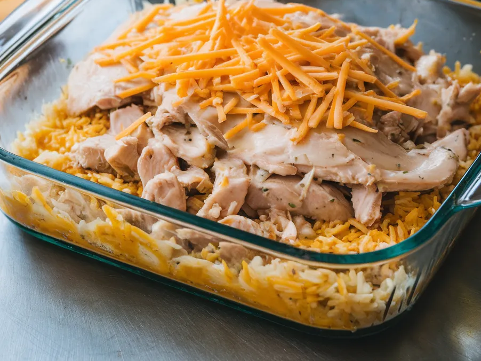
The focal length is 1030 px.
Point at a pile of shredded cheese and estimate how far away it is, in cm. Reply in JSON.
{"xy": [259, 64], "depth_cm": 49.6}
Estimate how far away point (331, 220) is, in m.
0.48
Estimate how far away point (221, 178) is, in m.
0.47
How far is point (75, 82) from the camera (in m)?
0.55
